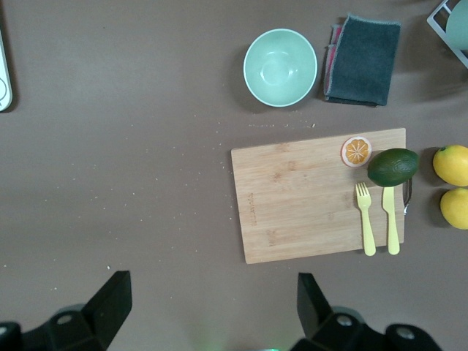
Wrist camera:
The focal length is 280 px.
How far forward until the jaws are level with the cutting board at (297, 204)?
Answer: 38.4 centimeters.
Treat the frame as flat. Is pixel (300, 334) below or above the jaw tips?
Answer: Below.
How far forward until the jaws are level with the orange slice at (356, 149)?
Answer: 37.0 centimeters.
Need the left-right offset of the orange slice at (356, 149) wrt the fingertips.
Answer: 23.9 centimeters right.
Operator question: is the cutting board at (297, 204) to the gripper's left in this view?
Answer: No.
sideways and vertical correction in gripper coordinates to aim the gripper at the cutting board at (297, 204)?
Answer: 13.5 centimeters right, 3.9 centimeters down.
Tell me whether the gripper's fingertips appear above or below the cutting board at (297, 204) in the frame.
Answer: Below.
